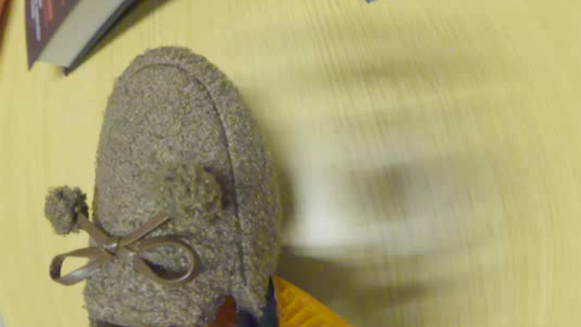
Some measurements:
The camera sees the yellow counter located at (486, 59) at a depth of 20.2 cm.
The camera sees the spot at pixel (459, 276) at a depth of 18.9 cm.
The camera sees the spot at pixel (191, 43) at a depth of 23.8 cm.
